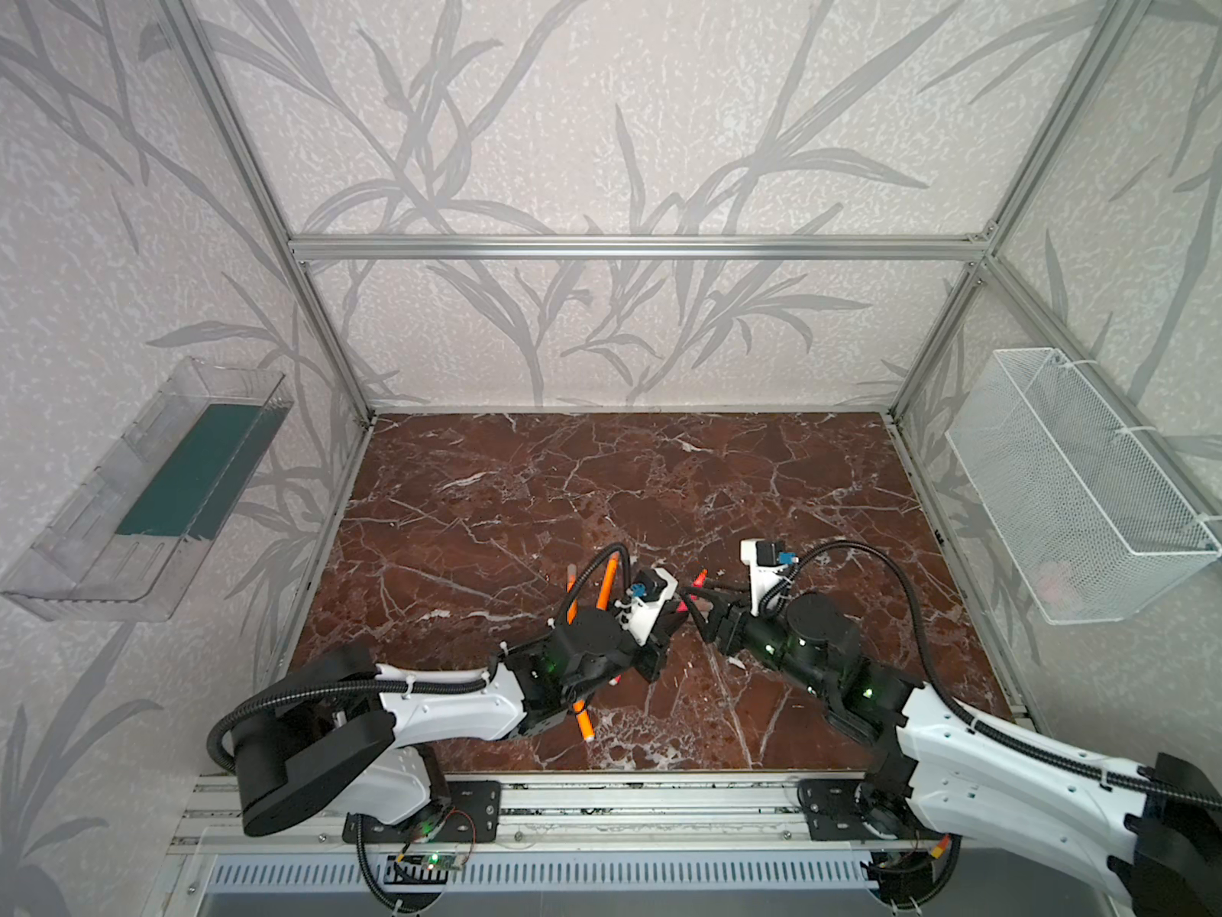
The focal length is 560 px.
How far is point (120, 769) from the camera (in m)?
0.664
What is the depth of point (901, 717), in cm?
56.1
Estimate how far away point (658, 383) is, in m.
1.229
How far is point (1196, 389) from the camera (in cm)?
65.7
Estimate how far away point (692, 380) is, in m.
1.230
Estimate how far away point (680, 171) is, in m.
0.894
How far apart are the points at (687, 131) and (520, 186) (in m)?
0.274
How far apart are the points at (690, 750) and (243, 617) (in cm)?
71.5
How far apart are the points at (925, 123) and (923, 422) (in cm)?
60.0
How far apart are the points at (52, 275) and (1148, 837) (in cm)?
109.3
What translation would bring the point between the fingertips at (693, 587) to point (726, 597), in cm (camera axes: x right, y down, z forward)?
2.9, -0.7, -8.3
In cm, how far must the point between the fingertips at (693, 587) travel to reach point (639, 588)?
13.8
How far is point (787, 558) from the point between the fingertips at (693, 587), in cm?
15.1
